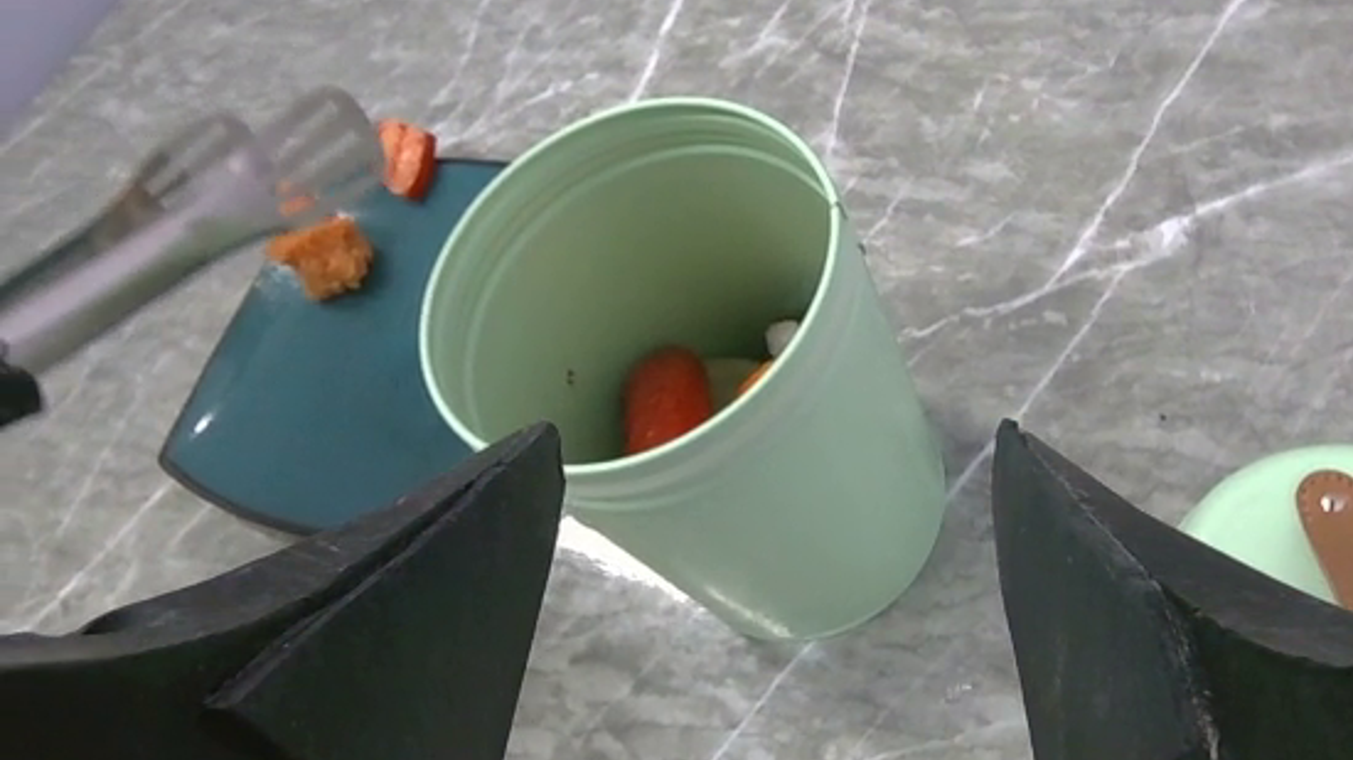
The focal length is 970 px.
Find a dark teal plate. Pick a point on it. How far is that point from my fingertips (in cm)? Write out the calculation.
Where the fingertips would meet: at (770, 449), depth ≈ 14.9 cm
Dark teal plate: at (308, 426), depth ≈ 41.9 cm
Forward = object depth - fingertip depth = 41.9 - 14.9 = 27.0 cm
Right of the fingertips ≈ -21.1 cm
Down from the fingertips ≈ 2.4 cm
Distance = sqrt(forward^2 + right^2 + down^2) = sqrt(27.0^2 + (-21.1)^2 + 2.4^2) = 34.4 cm
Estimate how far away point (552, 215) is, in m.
0.270
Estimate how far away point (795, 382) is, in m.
0.209
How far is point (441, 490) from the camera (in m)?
0.113
